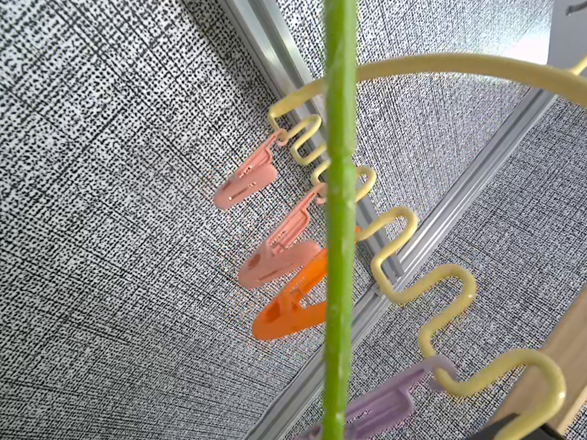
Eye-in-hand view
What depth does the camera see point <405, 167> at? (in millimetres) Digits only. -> 607
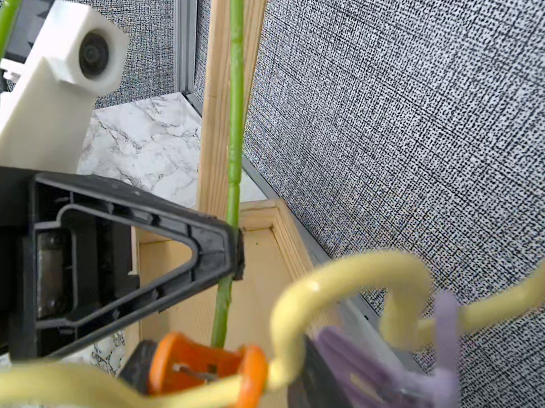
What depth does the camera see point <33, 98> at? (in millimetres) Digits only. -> 119
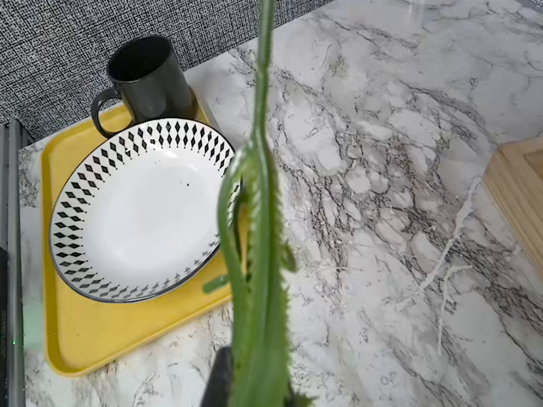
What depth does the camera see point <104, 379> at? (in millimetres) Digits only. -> 347
